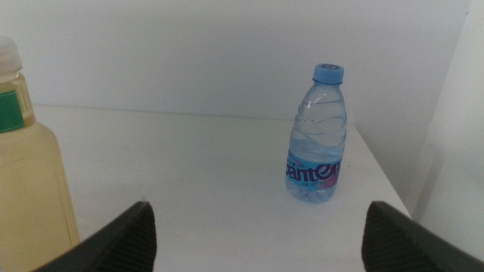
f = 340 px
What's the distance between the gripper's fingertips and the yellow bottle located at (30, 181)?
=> Around 189 mm
